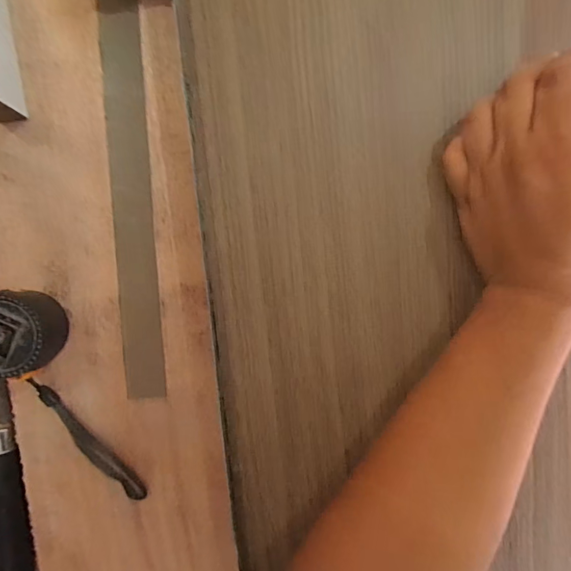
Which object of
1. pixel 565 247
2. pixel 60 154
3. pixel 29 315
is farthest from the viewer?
pixel 60 154

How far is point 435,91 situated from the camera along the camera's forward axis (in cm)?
26.4

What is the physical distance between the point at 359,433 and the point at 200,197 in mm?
197

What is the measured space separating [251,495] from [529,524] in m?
0.205

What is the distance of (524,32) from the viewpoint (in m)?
0.266

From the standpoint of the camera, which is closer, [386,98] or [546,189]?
[546,189]

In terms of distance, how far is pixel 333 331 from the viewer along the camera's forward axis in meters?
0.271

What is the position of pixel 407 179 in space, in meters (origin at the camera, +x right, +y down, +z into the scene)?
(0.084, -0.072, 0.267)

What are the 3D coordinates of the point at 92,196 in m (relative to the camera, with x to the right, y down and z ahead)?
(-0.141, -0.065, 0.293)

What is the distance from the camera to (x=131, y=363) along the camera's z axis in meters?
0.298

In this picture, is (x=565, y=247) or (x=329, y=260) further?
(x=329, y=260)

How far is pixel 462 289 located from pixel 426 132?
11.0 cm

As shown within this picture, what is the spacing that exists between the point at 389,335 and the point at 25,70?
32.2 cm

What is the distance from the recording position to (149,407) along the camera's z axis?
0.981ft

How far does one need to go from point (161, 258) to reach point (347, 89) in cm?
17.6

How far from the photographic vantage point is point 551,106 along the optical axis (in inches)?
8.20

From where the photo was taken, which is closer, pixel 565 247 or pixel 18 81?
pixel 565 247

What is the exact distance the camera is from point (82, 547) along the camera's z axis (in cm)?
30.8

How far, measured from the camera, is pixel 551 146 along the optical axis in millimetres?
200

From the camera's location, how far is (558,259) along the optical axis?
0.206m

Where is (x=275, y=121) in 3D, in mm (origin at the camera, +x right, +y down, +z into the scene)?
(-6, -109, 263)

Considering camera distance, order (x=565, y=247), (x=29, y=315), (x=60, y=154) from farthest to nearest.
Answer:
(x=60, y=154)
(x=29, y=315)
(x=565, y=247)

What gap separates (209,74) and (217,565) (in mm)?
363
